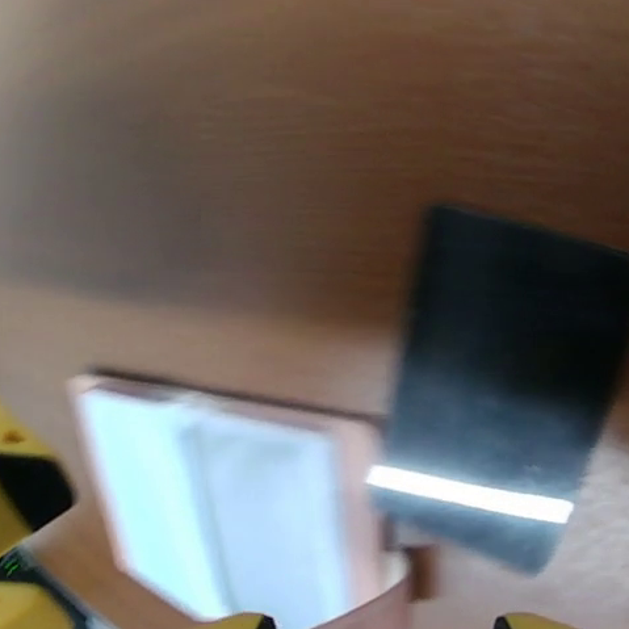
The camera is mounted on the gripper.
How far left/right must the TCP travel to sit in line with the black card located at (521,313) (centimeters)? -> right: 2.6
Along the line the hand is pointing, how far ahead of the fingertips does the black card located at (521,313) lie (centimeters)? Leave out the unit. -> 5.7
